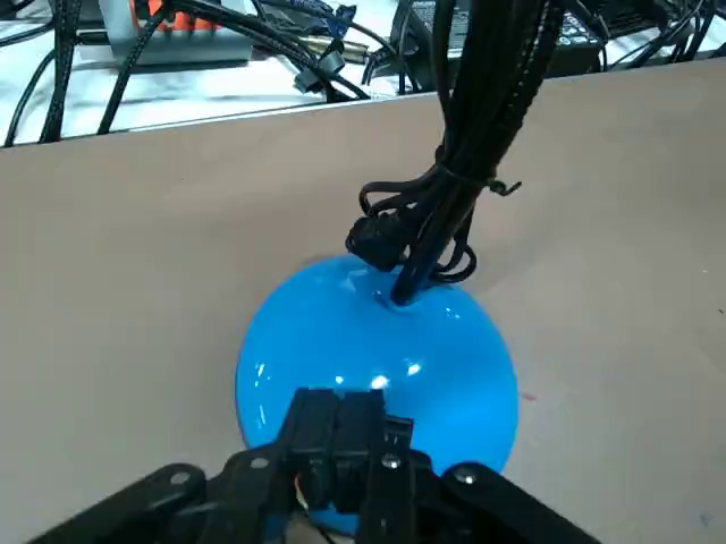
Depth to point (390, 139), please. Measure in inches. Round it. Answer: 12 inches
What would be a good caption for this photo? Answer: A glossy blue rounded object sits between a black gripper and a bundle of black cables over a tan surface.
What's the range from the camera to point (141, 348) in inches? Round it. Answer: 8 inches
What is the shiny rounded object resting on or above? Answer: A tan, flat surface.
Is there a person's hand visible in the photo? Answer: No, none is visible.
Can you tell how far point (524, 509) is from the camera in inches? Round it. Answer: 3 inches
